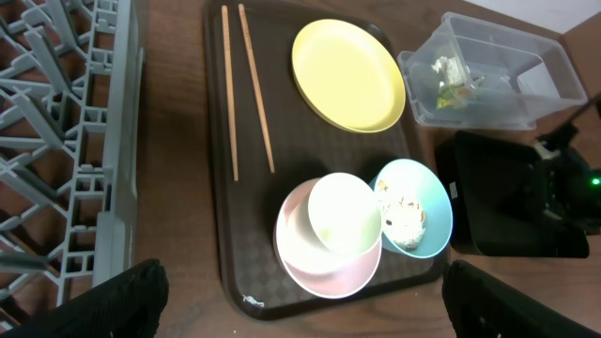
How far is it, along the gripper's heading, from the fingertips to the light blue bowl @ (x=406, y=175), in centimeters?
29.3 centimeters.
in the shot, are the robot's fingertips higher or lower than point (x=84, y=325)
Higher.
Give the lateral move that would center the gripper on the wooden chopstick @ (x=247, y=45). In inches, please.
Left 2.8 inches.
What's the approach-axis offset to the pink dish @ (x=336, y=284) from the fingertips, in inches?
6.0 inches.
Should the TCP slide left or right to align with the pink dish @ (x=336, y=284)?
Right.
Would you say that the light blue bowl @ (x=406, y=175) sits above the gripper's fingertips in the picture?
Yes.
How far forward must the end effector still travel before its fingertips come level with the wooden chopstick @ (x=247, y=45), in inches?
13.9 inches.
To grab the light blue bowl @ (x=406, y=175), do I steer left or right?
Right.
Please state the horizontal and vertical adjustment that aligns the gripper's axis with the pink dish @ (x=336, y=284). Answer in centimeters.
Right 3.4 centimeters, then down 16.6 centimeters.
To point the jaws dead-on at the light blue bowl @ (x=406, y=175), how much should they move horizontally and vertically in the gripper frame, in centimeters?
Right 13.8 centimeters, then down 11.4 centimeters.
